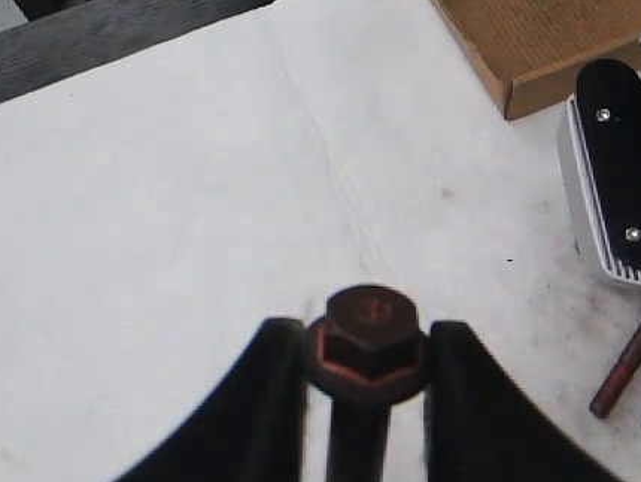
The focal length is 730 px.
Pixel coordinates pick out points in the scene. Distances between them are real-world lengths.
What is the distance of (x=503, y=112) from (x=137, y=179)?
0.23m

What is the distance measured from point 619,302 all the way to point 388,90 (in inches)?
7.32

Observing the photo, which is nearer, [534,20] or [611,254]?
[611,254]

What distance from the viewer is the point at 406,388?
106 mm

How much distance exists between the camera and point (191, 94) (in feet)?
1.58

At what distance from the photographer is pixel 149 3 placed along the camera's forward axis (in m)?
0.53

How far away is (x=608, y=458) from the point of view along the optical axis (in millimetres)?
352

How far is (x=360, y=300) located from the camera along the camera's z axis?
0.11 m

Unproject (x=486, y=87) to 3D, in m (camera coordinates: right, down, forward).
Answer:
(0.102, -0.094, 0.440)

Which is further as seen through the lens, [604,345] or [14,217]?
[14,217]

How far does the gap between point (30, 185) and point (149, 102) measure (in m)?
0.09

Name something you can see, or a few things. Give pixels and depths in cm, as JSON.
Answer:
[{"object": "silver housing", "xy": [583, 188], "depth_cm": 25.6}]

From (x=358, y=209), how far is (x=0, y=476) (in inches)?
9.04

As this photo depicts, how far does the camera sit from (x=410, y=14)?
1.582ft

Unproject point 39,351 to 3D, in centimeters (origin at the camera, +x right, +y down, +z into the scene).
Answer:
(-15.4, 5.9, 42.1)

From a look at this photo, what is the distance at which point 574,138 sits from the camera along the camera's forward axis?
0.26 meters

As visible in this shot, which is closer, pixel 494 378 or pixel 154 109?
pixel 494 378

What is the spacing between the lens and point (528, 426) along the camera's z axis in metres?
0.09
